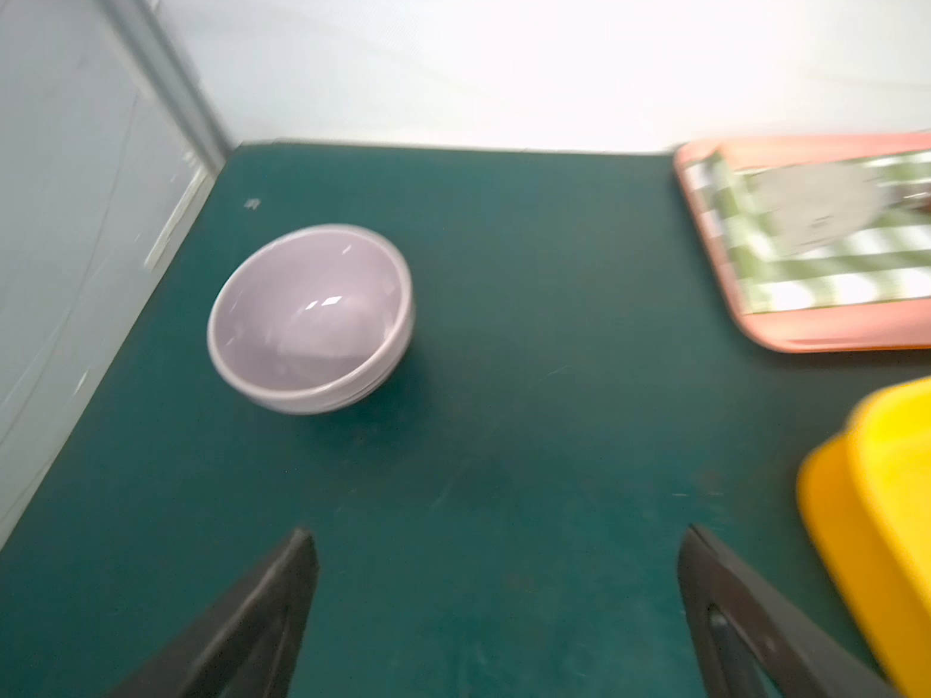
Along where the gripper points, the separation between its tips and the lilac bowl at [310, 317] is 7.9 in.
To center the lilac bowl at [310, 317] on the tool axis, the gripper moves 5.2 in left and 1.3 in down.
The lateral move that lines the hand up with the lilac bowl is 5.2 in left.
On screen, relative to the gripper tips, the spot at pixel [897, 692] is lower.
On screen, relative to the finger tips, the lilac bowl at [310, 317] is higher.
